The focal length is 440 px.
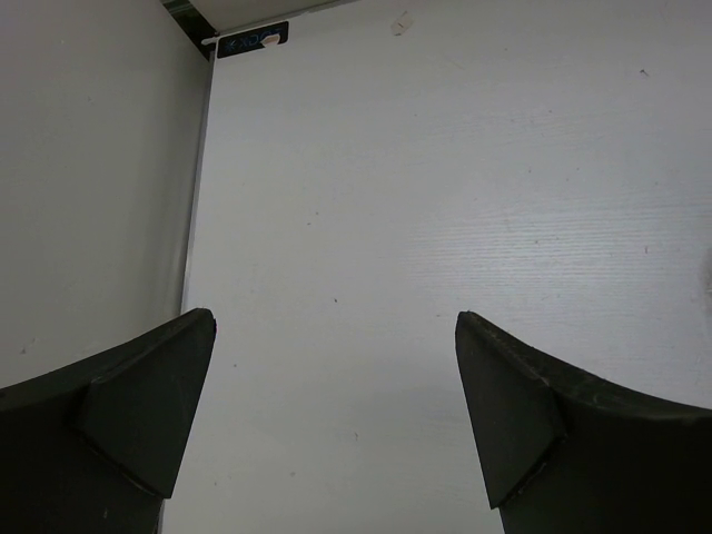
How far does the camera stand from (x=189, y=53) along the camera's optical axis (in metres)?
0.629

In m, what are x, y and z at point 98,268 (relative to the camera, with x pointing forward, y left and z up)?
(0.478, 0.274, 0.003)

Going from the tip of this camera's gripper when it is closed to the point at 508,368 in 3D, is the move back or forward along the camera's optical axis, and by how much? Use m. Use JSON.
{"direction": "back", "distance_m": 0.052}

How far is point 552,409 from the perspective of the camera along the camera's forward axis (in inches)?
3.03

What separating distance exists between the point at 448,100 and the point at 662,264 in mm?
263

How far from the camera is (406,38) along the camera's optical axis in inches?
20.12

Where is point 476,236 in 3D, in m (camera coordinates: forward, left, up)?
(0.433, -0.128, 0.035)

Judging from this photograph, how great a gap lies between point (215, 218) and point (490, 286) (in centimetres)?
33.8

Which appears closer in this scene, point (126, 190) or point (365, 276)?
point (365, 276)

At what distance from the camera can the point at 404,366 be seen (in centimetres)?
42.8

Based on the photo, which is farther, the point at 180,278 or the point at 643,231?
the point at 180,278

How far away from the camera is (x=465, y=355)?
13.6 centimetres

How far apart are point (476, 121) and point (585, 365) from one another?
10.37 inches

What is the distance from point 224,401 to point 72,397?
43.6 cm

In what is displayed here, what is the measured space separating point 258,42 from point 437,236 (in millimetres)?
374

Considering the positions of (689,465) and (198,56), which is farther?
(198,56)

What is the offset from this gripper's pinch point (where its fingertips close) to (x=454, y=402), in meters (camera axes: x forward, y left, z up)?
(0.256, -0.105, -0.105)

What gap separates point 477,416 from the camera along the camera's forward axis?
0.403ft

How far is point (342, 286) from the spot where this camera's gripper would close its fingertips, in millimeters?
320

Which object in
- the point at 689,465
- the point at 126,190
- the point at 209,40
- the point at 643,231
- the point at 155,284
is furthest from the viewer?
the point at 209,40

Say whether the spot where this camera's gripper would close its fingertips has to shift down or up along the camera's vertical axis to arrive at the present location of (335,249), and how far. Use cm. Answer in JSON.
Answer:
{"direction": "up", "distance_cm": 4.0}

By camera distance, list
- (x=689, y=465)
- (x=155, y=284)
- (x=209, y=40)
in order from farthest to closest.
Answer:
(x=209, y=40) > (x=155, y=284) > (x=689, y=465)

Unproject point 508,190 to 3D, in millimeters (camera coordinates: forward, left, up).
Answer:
(432, -160, 80)

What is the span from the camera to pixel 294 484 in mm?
438

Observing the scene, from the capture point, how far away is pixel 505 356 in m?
0.100

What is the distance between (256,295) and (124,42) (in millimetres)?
343

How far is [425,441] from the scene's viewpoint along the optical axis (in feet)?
1.333
